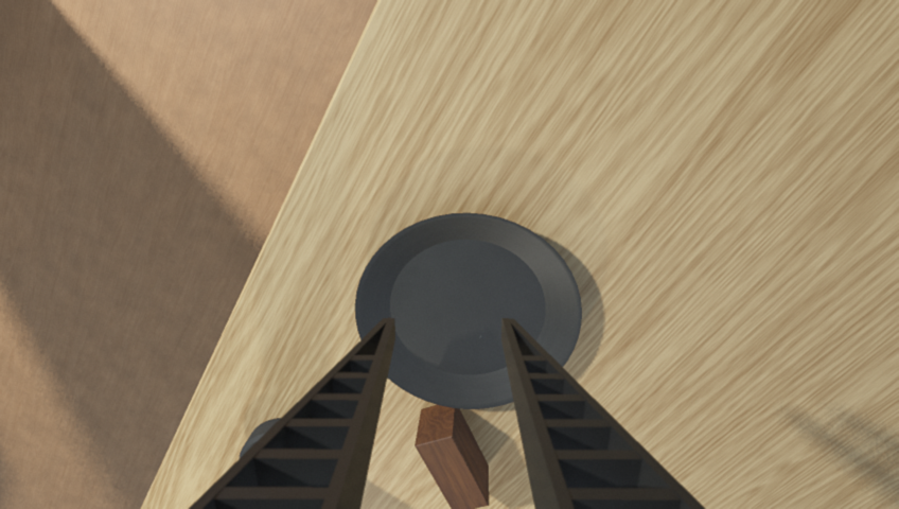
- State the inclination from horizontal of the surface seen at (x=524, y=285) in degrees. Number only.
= 0
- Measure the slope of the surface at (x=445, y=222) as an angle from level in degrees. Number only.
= 30
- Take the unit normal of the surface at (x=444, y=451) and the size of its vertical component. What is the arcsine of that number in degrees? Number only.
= 90
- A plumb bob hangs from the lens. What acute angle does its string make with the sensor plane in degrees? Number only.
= 67
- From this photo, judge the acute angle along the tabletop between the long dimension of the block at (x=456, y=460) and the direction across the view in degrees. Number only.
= 67
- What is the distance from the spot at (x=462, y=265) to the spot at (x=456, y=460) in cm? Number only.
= 15
